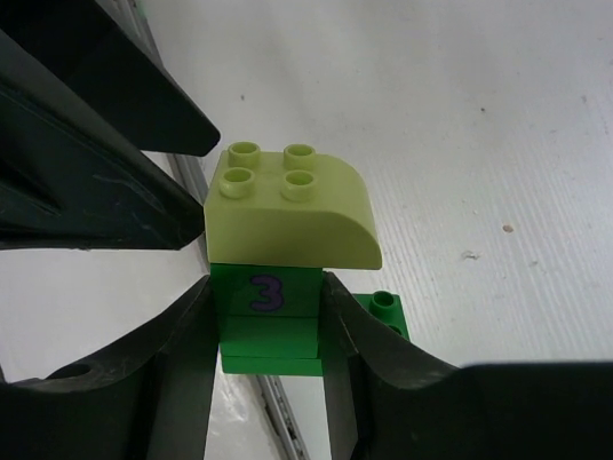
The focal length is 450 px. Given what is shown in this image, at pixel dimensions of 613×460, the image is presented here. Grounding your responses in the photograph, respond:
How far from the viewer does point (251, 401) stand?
1.322ft

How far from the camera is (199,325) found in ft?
0.354

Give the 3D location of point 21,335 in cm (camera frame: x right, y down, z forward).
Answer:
(-39.0, 14.5, 59.6)

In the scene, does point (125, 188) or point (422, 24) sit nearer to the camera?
point (125, 188)

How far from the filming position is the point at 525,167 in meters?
0.258

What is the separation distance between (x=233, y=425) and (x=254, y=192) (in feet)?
1.188

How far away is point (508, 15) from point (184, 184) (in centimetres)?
26.8

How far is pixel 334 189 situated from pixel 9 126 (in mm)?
77

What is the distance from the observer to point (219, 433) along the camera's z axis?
0.435m

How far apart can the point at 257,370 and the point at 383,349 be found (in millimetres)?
75

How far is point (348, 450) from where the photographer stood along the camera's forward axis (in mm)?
80

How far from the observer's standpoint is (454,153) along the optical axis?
0.900ft

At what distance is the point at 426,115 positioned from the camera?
0.277 m

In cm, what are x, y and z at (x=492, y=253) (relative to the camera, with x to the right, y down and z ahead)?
(11.2, 1.4, 27.8)

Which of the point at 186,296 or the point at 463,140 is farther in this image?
the point at 463,140

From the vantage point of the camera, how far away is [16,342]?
0.608 metres

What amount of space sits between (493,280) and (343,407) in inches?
8.77

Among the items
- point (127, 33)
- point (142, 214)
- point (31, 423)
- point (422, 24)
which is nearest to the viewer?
point (31, 423)

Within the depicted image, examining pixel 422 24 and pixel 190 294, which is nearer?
pixel 190 294

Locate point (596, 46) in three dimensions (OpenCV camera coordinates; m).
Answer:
(0.145, -0.092, 0.230)

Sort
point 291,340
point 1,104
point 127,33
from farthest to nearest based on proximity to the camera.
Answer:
point 127,33
point 291,340
point 1,104

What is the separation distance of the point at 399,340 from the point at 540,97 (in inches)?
8.32

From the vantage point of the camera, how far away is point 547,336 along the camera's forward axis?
27.4 cm
